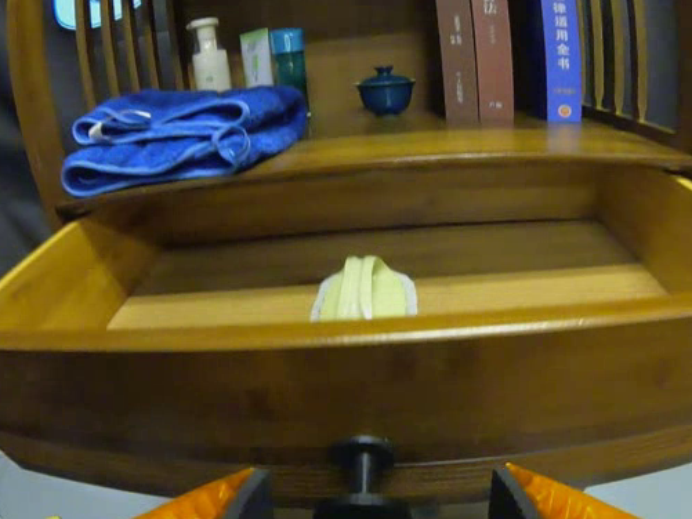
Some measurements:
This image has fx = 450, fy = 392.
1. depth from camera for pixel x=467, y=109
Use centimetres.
44.8 centimetres
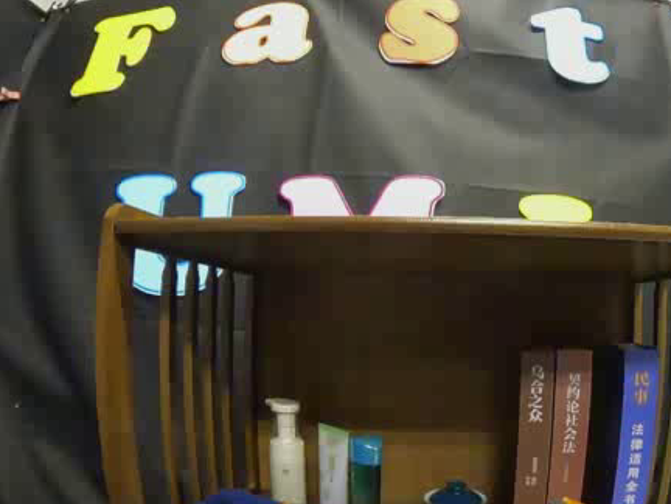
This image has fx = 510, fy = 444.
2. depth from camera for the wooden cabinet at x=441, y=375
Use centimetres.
64.8 centimetres
